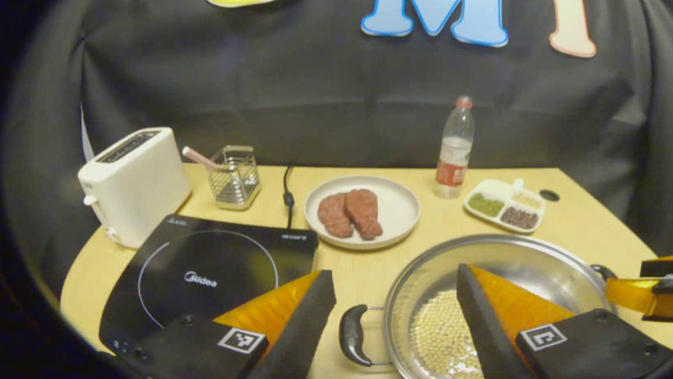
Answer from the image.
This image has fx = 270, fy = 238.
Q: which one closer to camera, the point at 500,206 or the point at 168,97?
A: Going with the point at 500,206.
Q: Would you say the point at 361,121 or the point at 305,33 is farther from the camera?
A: The farther one is the point at 361,121.
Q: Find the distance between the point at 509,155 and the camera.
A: Around 590 millimeters.
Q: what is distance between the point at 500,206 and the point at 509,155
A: Looks like 243 millimeters.
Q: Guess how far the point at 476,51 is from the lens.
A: Maybe 445 millimeters.
